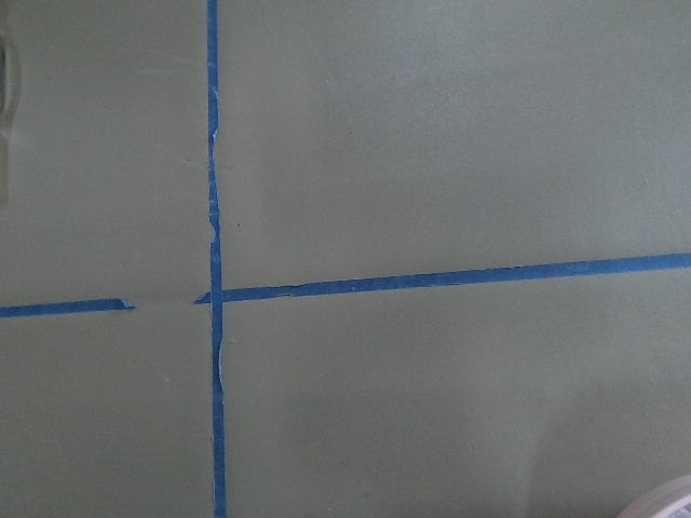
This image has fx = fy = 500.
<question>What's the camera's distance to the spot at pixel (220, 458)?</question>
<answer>15.5 inches</answer>
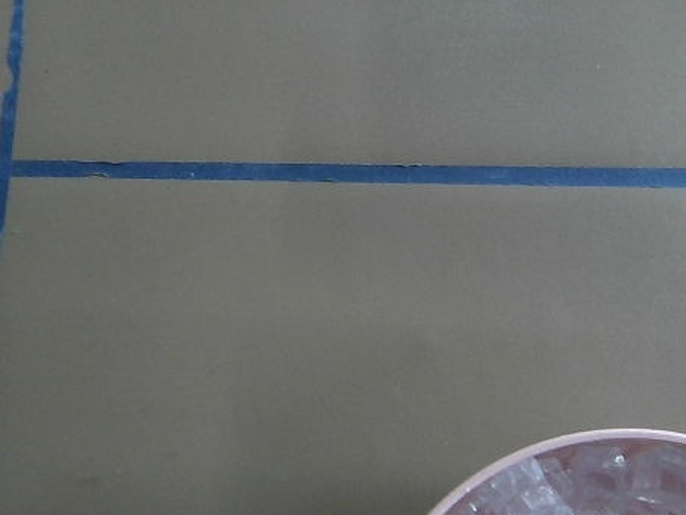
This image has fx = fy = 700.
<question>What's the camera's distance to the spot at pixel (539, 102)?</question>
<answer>14.4 inches</answer>
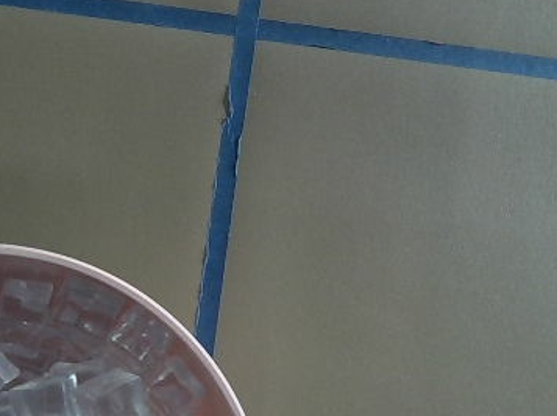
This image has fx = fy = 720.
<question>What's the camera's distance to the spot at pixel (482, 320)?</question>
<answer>14.0 inches</answer>
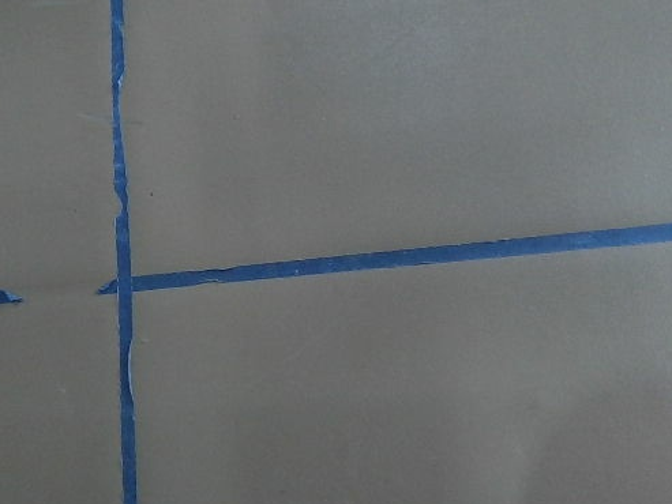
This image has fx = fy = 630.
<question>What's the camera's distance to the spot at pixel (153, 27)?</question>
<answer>16.6 inches</answer>
